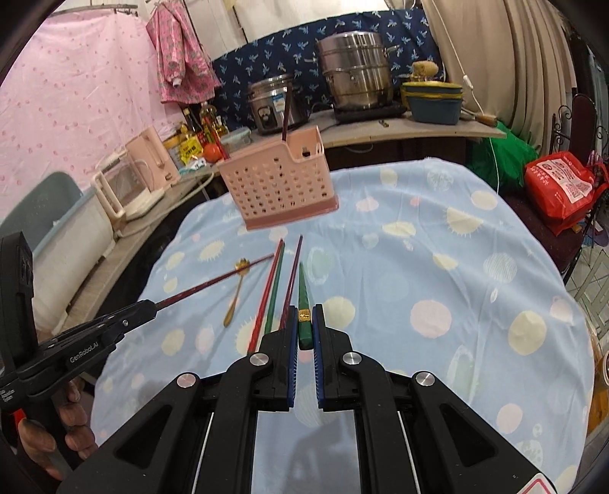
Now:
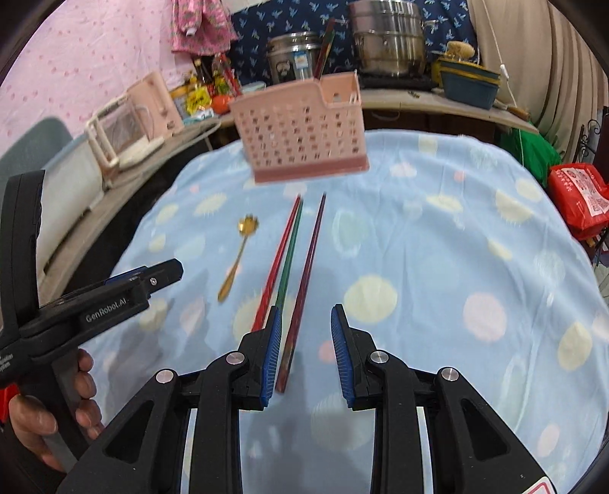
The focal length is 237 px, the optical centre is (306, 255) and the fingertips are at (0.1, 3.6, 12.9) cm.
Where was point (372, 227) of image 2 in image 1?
[337, 258]
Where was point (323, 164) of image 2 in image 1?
[300, 209]
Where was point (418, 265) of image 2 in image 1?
[373, 283]
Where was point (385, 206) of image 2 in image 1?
[348, 239]
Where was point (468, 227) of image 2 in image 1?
[417, 247]
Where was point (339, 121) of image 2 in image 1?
[307, 172]
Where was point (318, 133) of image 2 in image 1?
[291, 185]
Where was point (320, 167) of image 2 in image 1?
[297, 212]
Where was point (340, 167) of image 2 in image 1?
[314, 209]
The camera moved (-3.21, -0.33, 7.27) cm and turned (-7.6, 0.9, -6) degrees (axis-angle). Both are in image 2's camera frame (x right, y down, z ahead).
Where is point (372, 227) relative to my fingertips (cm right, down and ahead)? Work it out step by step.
Match in image 1: (337, 258)
Lens distortion: too large to triangulate
Depth by eye ≈ 25.0 cm
Right of the camera ≈ 7.2 cm
Down from the camera ≈ -3.1 cm
Offset = (right, down, depth) − fingertips = (7.2, -3.1, 25.0) − (0.1, 3.6, 12.9) = (7.1, -6.7, 12.1) cm
If I closed now, would that point be between the fingertips? no
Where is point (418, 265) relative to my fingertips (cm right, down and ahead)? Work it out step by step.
Match in image 1: (373, 283)
Lens distortion: too large to triangulate
Depth by eye ≈ 20.6 cm
Right of the camera ≈ 10.6 cm
Down from the camera ≈ 0.9 cm
Offset = (right, down, depth) − fingertips = (10.6, 0.9, 20.6) − (0.1, 3.6, 12.9) = (10.5, -2.7, 7.7) cm
If I closed now, would that point be between the fingertips? no
